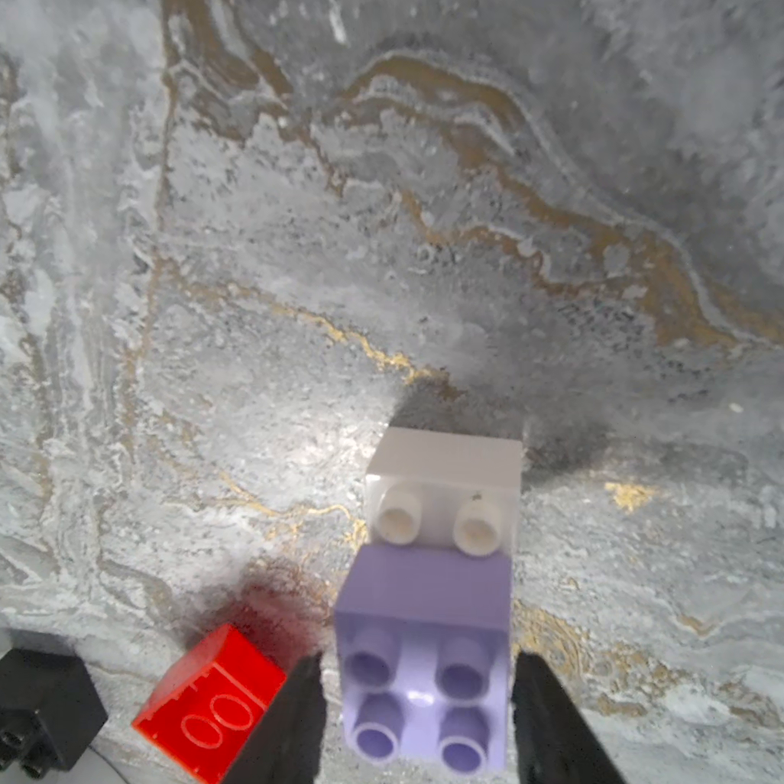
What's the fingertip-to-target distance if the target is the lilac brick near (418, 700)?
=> 0.3in
